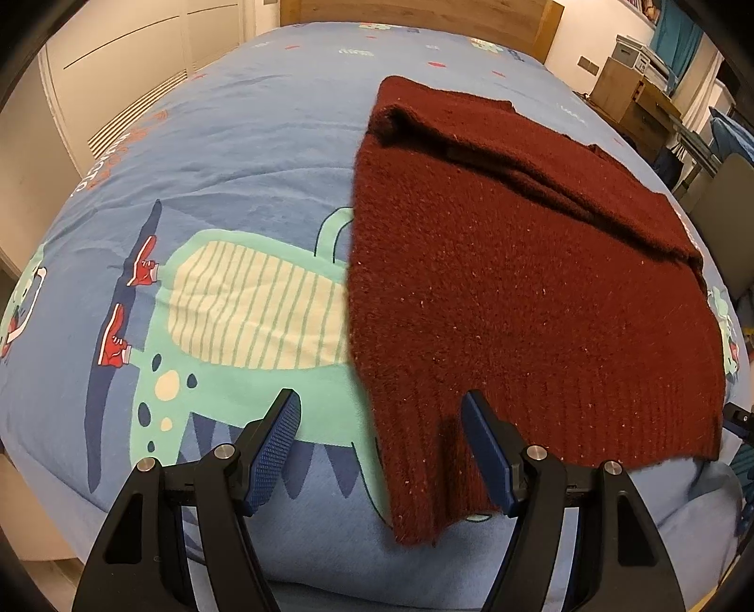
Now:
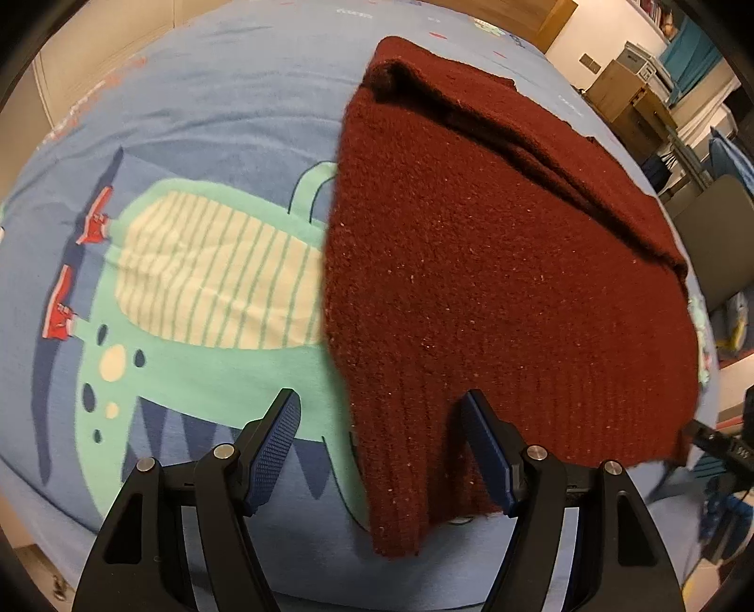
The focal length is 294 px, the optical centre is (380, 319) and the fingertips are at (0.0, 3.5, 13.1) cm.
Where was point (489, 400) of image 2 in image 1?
[490, 401]
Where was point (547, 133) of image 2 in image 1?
[544, 151]
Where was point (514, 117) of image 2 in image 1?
[510, 142]
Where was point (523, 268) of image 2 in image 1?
[525, 284]
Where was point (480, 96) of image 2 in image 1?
[477, 126]
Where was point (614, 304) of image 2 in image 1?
[622, 307]
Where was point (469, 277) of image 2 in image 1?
[473, 298]
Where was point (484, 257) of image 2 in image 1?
[486, 279]
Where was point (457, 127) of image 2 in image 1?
[457, 160]
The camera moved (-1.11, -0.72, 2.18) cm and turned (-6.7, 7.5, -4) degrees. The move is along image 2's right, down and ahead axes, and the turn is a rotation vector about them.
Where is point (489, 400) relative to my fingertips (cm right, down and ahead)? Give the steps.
Match in image 1: (490, 401)
Lens distortion: too large to triangulate
Depth by eye ≈ 12.3 cm
Right of the camera ≈ 4.9 cm
Down from the camera ≈ 3.6 cm
From the fingertips = (right, down, depth) - fingertips = (4.9, 3.6, 12.3) - (0.0, 3.5, 13.1) = (4.9, 0.1, -0.8) cm
Between the fingers? maybe
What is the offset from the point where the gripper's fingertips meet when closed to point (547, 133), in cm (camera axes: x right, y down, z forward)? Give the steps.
Match in image 1: (544, 151)
Lens distortion: too large to triangulate
Depth by eye ≈ 19.7 cm
Right of the camera ≈ 15.5 cm
Down from the camera ≈ -17.2 cm
From the fingertips = (right, down, depth) - fingertips = (15.5, -17.2, 19.7) - (0.0, 3.5, 13.1) = (15.5, -20.7, 6.6) cm
Between the fingers? no
